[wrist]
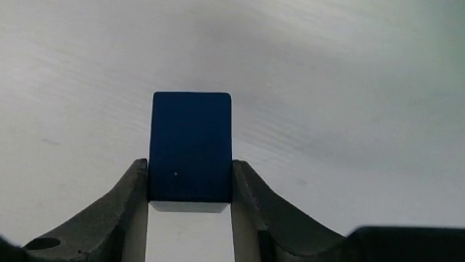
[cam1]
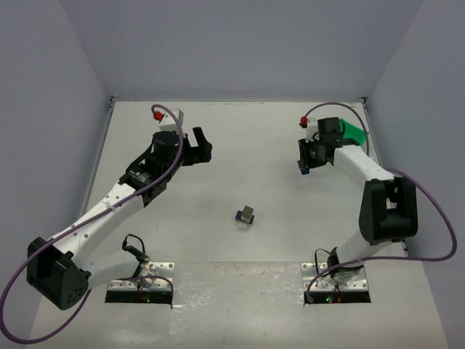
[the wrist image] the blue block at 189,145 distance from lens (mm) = 141
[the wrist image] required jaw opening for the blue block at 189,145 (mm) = 29
